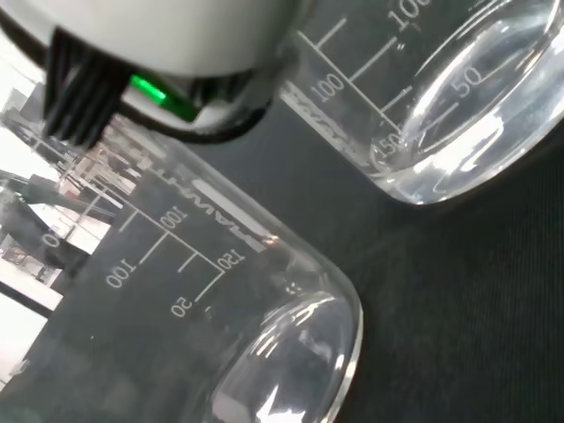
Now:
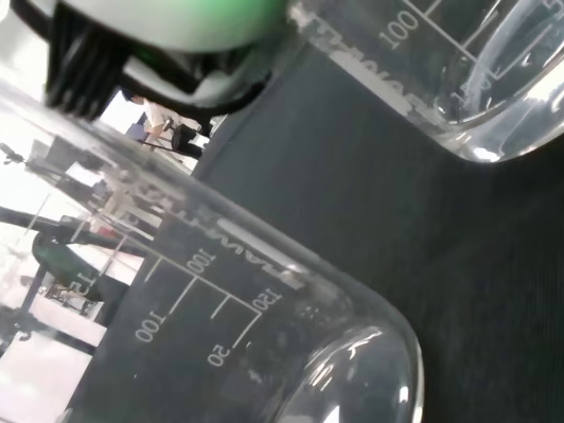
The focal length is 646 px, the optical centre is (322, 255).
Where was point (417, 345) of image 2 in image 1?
[360, 307]
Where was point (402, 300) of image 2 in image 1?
[347, 272]
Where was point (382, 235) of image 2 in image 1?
[333, 216]
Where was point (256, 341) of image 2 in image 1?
[211, 300]
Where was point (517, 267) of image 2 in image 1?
[449, 246]
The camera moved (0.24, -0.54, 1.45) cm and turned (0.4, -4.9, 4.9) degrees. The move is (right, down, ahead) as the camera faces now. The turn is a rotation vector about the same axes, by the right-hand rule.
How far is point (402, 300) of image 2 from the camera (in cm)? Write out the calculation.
In image 1: (347, 272)
Lens distortion: small
Without the rotation = (347, 272) rotated by (-0.4, 4.9, -4.9) degrees = (404, 272)
Disparity in y = 272 - 300 = -28 px
Pixels from centre = 272 - 255 = 17 px
Depth = (focal length * move down - pixels from centre * move ahead) / disparity = (646 * (-0.54) - 17 * 1.45) / (-28) = (-348.84 - 24.65) / (-28) = -373.49 / (-28) = 13.3 cm
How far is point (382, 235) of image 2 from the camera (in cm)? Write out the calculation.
In image 1: (333, 216)
Lens distortion: small
Without the rotation = (333, 216) rotated by (-0.4, 4.9, -4.9) degrees = (385, 217)
Disparity in y = 217 - 235 = -18 px
Pixels from centre = 217 - 255 = -38 px
Depth = (focal length * move down - pixels from centre * move ahead) / disparity = (646 * (-0.54) - (-38) * 1.45) / (-18) = (-348.84 - (-55.1)) / (-18) = -293.74 / (-18) = 16.3 cm
